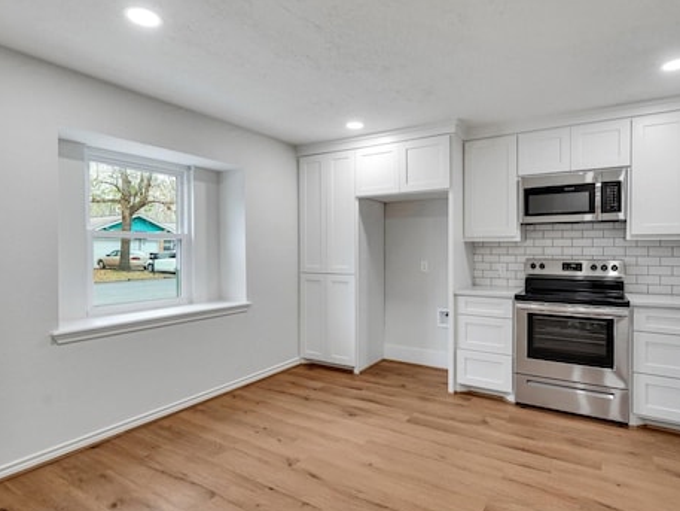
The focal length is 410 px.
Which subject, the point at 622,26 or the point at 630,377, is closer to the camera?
the point at 622,26

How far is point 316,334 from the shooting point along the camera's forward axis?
14.9 feet

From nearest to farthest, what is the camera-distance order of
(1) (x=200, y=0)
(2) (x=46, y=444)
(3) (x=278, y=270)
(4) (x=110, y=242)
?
1. (1) (x=200, y=0)
2. (2) (x=46, y=444)
3. (4) (x=110, y=242)
4. (3) (x=278, y=270)

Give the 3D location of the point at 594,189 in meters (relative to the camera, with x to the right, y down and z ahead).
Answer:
(2.12, -0.54, 3.29)

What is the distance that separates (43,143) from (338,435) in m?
2.70

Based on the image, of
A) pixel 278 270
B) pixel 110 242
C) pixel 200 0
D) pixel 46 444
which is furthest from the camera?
pixel 278 270

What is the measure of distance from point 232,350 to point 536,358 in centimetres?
269

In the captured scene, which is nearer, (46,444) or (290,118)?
(46,444)

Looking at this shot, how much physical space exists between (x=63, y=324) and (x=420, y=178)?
3.07 meters

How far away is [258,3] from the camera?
1925 mm

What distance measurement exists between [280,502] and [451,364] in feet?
6.72

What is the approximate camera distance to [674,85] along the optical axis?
2.76m

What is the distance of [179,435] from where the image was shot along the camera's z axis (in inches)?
116

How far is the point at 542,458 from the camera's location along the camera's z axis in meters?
2.53

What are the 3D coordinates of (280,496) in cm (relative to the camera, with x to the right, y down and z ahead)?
(-31, 129, 219)

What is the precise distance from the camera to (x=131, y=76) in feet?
9.12

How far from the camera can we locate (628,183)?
124 inches

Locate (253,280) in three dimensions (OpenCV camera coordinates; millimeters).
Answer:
(-858, 254, 4109)

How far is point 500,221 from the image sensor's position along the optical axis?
12.0 ft

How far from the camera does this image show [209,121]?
11.8 ft

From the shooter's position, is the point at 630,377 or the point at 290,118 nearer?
the point at 630,377

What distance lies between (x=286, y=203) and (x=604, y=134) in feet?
9.99

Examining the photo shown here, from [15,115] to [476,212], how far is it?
3.48 meters
